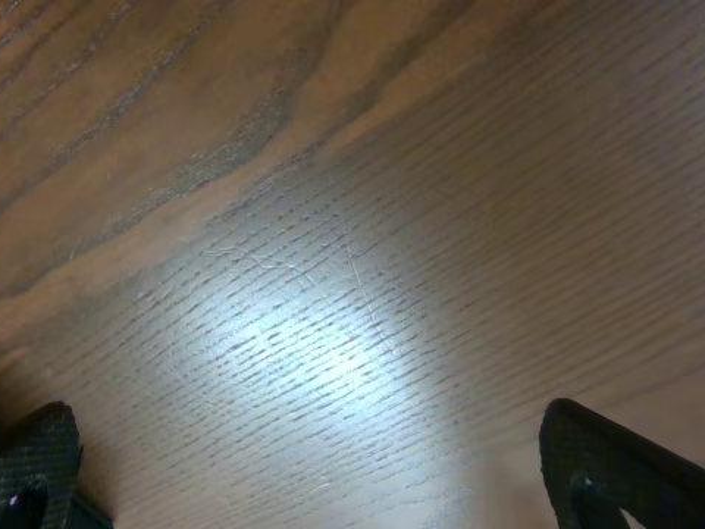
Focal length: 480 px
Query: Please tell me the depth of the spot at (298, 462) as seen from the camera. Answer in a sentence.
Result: The distance from the camera to the spot at (298, 462) is 220 mm.
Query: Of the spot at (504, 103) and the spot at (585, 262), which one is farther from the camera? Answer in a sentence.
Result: Comparing the spot at (504, 103) and the spot at (585, 262), the more distant object is the spot at (585, 262).
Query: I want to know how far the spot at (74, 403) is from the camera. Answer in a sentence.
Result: The estimated depth of the spot at (74, 403) from the camera is 192 mm.
